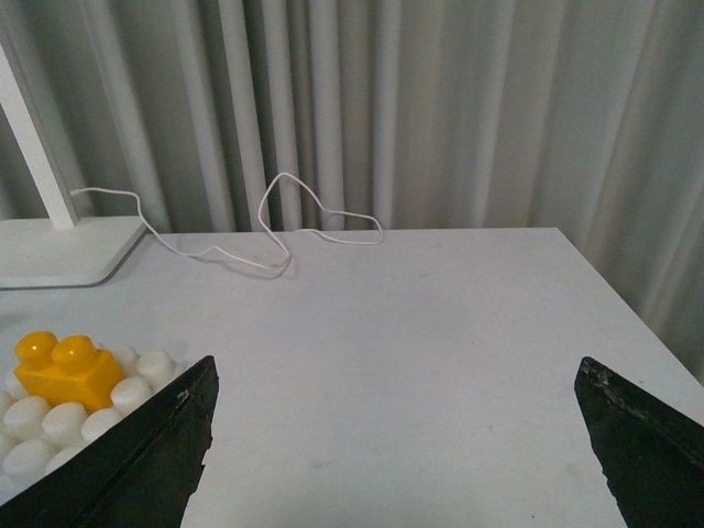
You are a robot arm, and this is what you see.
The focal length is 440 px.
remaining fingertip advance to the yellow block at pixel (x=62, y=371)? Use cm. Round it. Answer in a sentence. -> Only counting the approach direction, the yellow block at pixel (x=62, y=371) is forward of the fingertip plane by 15 cm.
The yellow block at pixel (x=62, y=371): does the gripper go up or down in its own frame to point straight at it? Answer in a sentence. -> To aim directly at the yellow block at pixel (x=62, y=371), the end effector must shift, in its own frame, down.
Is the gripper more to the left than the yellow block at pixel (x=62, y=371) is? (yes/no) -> no
